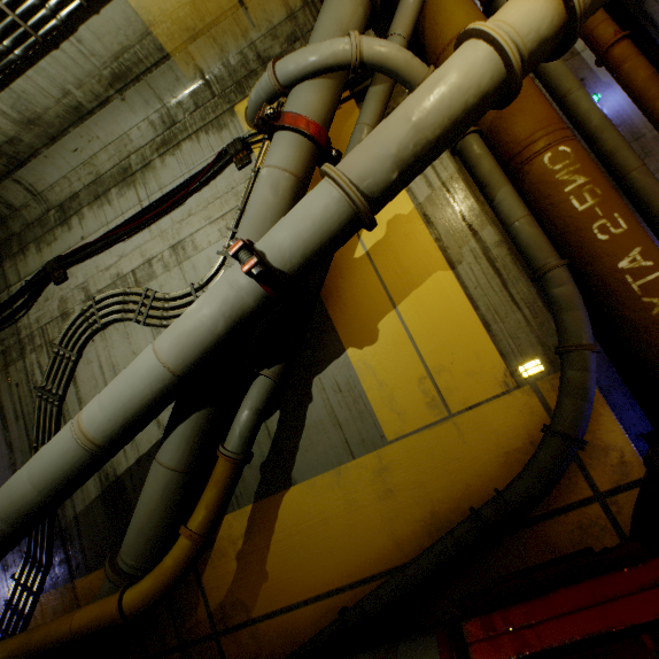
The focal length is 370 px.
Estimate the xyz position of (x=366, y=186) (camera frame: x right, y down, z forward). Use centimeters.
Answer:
(28, -108, 279)

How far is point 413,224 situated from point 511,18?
169cm

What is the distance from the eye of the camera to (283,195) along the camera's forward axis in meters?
3.54

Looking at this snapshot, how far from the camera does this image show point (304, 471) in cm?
378

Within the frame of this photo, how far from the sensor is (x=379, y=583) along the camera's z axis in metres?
3.43

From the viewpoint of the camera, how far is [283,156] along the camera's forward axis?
3.55 meters

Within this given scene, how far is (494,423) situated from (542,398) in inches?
18.5

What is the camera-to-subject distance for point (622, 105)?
3.94 metres

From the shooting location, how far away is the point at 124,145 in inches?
199

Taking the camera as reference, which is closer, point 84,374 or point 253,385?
point 253,385

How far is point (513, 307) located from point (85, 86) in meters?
5.49

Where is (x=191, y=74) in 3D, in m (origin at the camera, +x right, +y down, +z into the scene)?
(-1.78, -3.28, 4.74)

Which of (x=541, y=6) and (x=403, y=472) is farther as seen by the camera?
(x=403, y=472)

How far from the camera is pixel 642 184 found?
3.41 metres

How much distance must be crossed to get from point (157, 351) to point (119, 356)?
79.1 inches

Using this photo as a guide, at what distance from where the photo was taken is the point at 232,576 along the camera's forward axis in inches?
150

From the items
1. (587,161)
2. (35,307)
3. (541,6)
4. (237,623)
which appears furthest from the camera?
(35,307)

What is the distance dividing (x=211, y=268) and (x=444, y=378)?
2.95m

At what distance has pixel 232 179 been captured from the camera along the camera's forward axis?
4.55 meters

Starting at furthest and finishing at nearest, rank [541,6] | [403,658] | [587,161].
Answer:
[587,161], [541,6], [403,658]

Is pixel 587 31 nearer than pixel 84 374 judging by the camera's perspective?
Yes

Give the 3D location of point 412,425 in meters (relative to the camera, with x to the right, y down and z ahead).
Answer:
(0.81, 0.93, 3.57)

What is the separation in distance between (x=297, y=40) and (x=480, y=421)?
4.93 m
